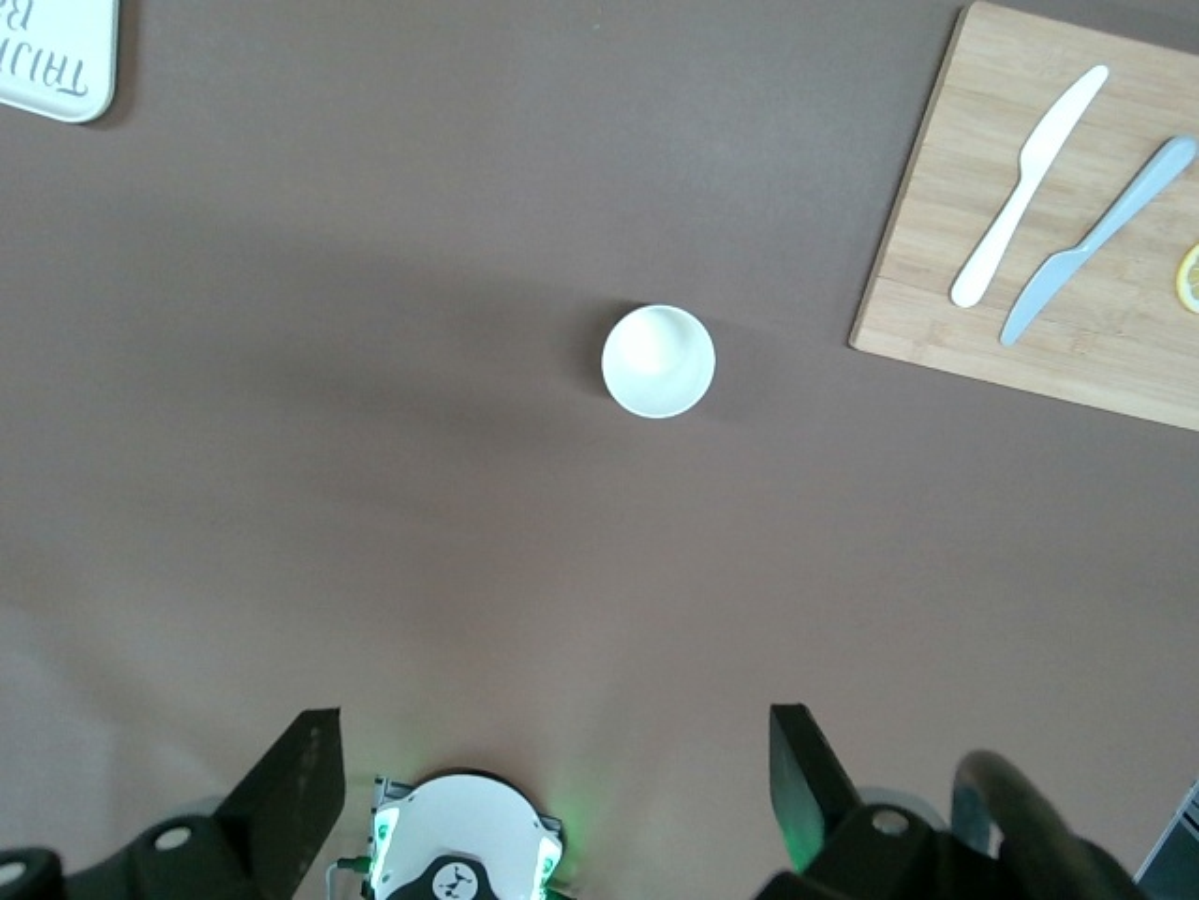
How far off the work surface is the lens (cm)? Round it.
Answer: 56 cm.
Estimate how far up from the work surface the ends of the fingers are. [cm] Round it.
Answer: 43 cm.
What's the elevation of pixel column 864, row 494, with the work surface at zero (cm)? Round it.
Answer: 0 cm.
